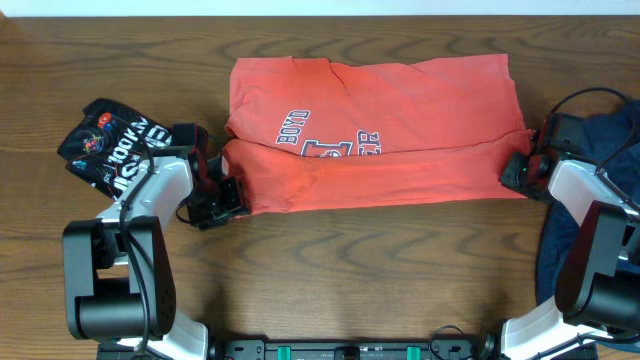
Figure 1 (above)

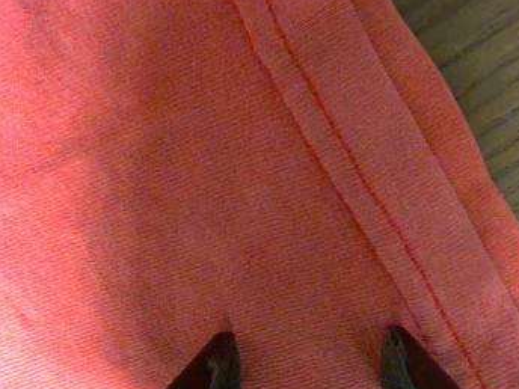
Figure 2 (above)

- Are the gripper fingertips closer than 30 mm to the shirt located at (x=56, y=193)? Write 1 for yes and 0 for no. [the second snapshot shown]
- 0
